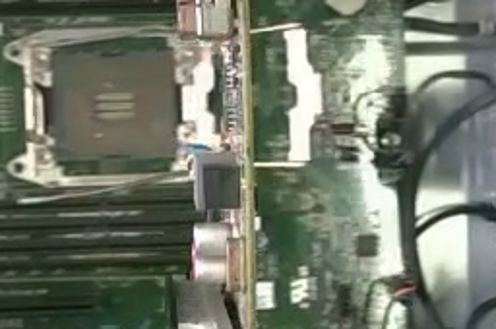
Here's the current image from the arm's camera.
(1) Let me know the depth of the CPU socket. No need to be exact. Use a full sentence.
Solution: From the look of it, the CPU socket is 37 cm from the camera.
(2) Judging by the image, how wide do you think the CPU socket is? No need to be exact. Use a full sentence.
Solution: The real width of the CPU socket is roughly 9 cm.
